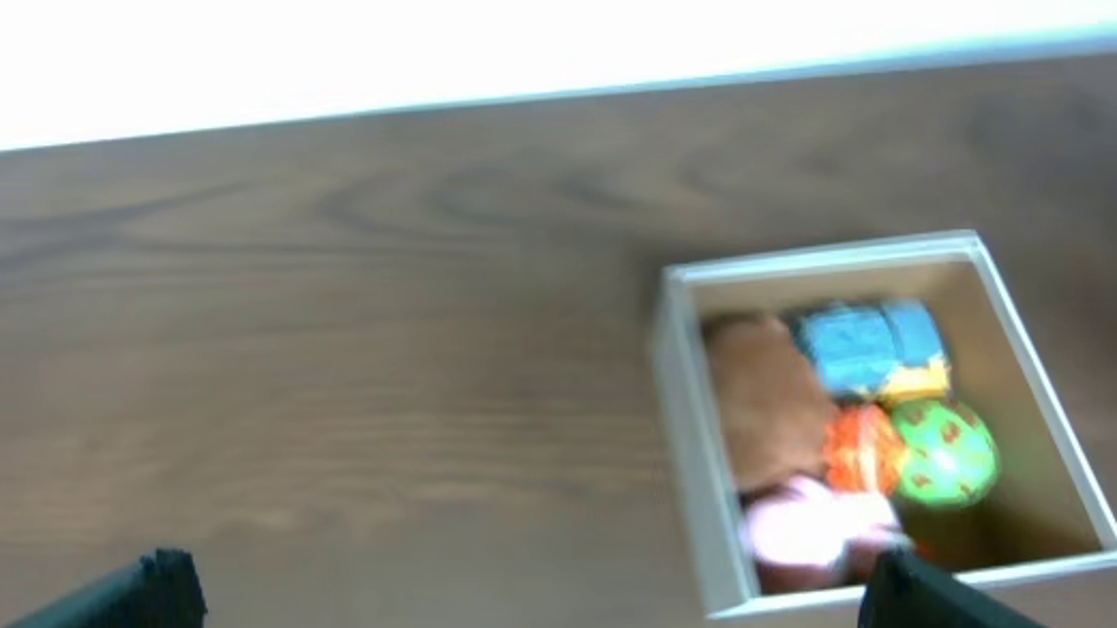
After flipping this image so left swaps with right, is the orange ball at (865, 446) on the left or right?
Left.
In the picture, is moving to the green ball at (950, 472) from the centre a move towards or away from the left edge?
Away from.
